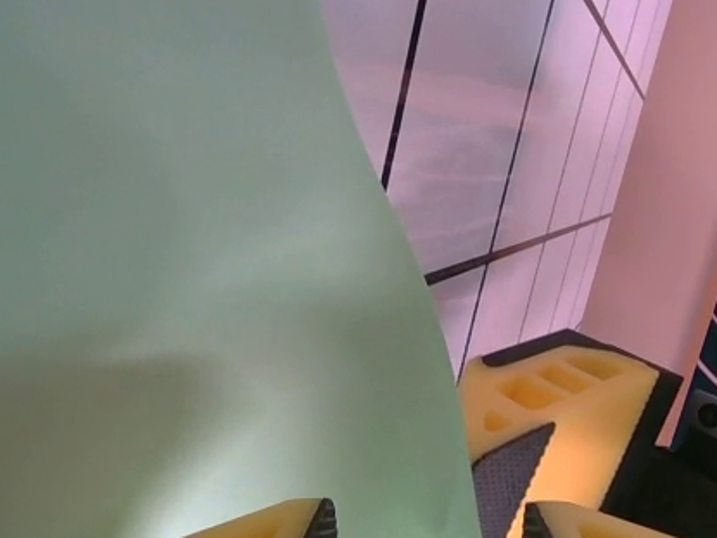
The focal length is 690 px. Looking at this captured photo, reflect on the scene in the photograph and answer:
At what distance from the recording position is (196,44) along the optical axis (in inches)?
3.26

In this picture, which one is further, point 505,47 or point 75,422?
point 505,47

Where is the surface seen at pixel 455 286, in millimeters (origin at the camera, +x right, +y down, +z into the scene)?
(30, 5, 209)

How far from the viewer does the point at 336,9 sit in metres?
0.107

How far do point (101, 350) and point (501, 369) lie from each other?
80 millimetres

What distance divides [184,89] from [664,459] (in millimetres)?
139

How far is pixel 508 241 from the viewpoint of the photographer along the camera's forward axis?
258mm

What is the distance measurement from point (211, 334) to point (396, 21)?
0.219 feet

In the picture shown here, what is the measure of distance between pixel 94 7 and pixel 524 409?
3.62 inches

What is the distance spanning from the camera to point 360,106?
0.404ft

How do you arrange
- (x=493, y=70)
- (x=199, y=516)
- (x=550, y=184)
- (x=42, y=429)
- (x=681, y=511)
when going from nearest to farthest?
(x=42, y=429) < (x=199, y=516) < (x=681, y=511) < (x=493, y=70) < (x=550, y=184)

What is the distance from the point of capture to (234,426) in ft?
0.361

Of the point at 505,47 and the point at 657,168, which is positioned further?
the point at 657,168

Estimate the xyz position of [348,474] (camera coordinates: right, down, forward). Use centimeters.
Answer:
(-0.2, 3.8, 12.5)

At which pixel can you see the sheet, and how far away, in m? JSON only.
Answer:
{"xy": [95, 210], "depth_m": 0.077}

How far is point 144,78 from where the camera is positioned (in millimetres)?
77

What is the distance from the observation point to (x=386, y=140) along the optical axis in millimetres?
136

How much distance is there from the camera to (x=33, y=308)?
0.239 feet
